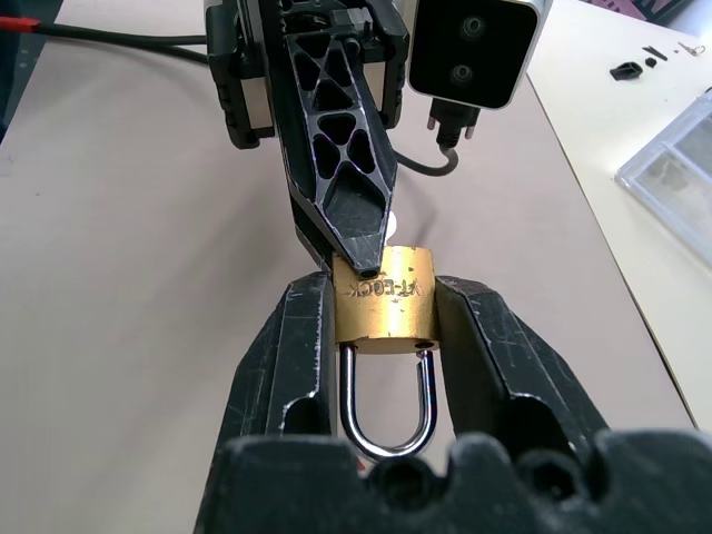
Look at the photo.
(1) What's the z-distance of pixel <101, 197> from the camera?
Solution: 23 centimetres
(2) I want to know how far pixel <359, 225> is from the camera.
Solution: 11 centimetres
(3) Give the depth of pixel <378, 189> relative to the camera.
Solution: 11 centimetres
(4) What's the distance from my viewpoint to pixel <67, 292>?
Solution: 20 centimetres
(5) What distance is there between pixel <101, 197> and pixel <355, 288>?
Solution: 19 centimetres
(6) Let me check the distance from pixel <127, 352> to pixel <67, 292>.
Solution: 4 centimetres
